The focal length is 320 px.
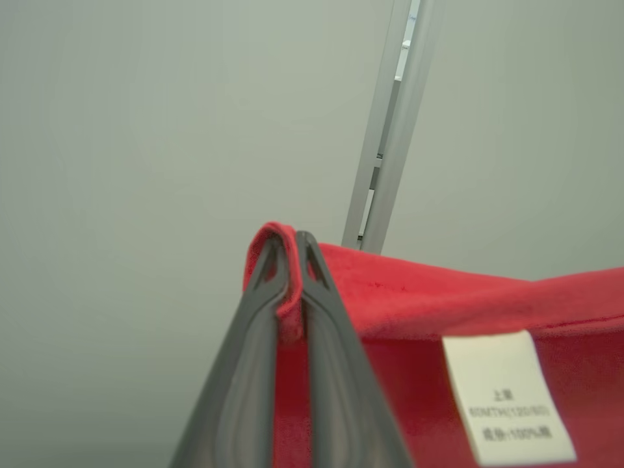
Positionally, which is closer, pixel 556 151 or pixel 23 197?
pixel 23 197

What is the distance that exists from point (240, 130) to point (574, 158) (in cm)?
52.3

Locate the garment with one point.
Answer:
(515,306)

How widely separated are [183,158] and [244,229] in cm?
13.3

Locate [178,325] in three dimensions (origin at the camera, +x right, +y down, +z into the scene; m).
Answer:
(-0.216, 0.150, 0.501)

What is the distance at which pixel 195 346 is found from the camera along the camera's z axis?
0.52m

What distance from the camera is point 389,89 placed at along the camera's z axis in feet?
1.45

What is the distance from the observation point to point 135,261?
0.45 metres

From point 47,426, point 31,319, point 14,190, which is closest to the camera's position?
point 14,190

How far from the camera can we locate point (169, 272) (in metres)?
0.47

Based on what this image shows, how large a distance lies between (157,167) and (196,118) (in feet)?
0.28

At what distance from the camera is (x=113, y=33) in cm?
34.7

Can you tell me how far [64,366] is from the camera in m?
0.49

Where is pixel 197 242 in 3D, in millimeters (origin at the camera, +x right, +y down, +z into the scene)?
(-169, 12, 458)

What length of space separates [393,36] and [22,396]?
31.99 inches

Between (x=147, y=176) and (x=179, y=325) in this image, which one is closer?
(x=147, y=176)

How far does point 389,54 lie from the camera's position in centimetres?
42.7

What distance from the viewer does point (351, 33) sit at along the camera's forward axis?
0.41 metres
